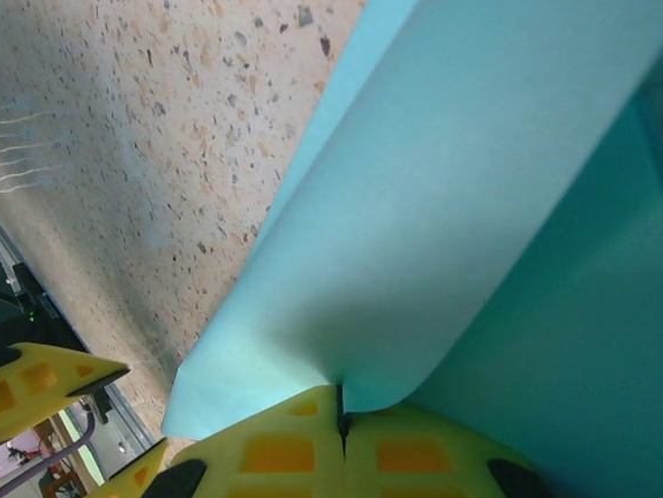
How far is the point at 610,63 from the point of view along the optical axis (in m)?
0.040

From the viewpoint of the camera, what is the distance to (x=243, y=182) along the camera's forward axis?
0.094 meters

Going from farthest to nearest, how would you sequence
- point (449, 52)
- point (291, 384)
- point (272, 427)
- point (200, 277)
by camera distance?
point (200, 277) → point (291, 384) → point (272, 427) → point (449, 52)

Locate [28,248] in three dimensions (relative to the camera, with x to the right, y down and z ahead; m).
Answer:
(-0.269, -0.001, 0.402)

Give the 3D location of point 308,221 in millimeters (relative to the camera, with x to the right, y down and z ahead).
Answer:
(-4, -5, 76)

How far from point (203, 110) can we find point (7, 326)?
1.323ft

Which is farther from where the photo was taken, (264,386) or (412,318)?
(264,386)

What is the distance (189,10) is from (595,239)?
81 millimetres

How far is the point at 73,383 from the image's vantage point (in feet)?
0.562

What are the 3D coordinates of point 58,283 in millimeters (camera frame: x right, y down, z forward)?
(-207, 26, 343)

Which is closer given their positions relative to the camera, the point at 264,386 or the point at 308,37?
the point at 308,37

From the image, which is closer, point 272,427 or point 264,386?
point 272,427

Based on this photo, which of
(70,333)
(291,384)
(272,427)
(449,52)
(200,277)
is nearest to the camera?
(449,52)

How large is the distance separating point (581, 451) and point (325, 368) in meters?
0.046

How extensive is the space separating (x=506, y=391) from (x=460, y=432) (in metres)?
0.012

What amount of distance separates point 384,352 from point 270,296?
0.092 feet

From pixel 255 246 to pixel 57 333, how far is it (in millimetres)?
370

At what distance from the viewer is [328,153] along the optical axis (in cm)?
6.8

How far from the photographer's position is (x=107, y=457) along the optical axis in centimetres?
48.5

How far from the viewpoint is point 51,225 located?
0.276 meters

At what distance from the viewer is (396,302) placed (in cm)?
6.9

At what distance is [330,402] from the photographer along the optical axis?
0.081 m

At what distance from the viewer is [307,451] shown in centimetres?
6.8
